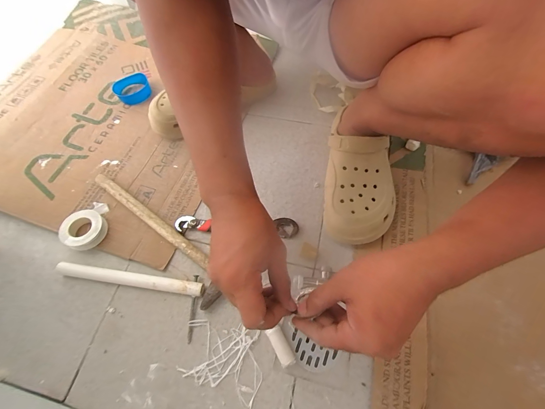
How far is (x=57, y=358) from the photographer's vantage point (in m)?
0.388

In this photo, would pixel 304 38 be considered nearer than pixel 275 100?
Yes

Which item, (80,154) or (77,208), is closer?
(77,208)

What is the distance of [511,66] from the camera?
13.8cm

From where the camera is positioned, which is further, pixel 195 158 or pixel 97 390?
pixel 97 390

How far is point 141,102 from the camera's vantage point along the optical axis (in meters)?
0.605

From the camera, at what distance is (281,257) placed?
0.286 m

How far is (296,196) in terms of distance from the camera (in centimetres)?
50.1

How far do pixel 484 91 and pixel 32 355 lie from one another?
0.596 m

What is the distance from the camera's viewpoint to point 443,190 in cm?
48.8

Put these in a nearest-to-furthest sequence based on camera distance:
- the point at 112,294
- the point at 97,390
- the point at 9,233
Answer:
the point at 97,390
the point at 112,294
the point at 9,233

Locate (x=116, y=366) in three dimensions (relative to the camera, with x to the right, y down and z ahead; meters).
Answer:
(-0.222, 0.231, 0.386)

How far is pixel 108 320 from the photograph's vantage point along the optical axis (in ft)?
1.345

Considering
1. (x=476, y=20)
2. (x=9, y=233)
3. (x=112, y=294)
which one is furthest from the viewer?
(x=9, y=233)

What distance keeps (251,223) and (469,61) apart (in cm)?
20.0

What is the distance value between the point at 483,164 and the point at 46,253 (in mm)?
785

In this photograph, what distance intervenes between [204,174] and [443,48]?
8.71 inches

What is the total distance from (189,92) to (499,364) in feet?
1.685

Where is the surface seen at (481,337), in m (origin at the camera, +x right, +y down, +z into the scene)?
(0.296, 0.189, 0.385)

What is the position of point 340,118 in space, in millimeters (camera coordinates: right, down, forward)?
(131, -167, 525)

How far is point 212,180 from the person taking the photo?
0.921 ft

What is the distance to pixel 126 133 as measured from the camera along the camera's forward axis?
0.570 meters

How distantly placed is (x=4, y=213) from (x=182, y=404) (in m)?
0.471
